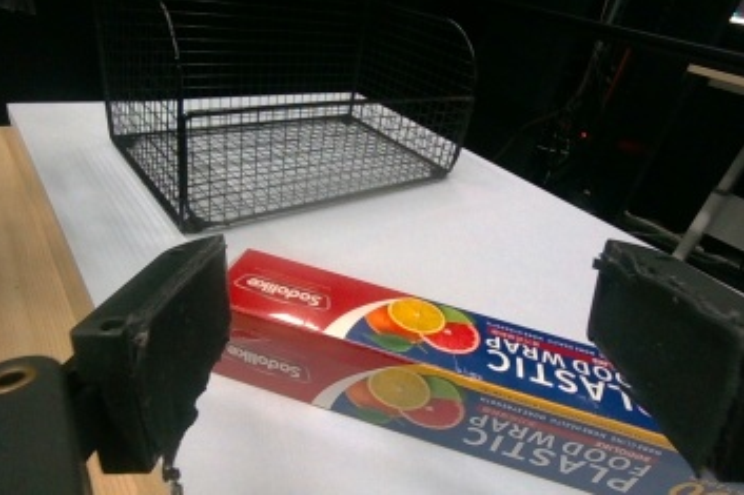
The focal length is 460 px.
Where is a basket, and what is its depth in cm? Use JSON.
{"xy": [228, 125], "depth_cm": 55.0}
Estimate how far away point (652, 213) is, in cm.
194.9
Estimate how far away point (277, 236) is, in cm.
38.4
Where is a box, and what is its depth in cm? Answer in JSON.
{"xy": [508, 394], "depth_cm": 21.7}
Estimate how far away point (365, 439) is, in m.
0.24
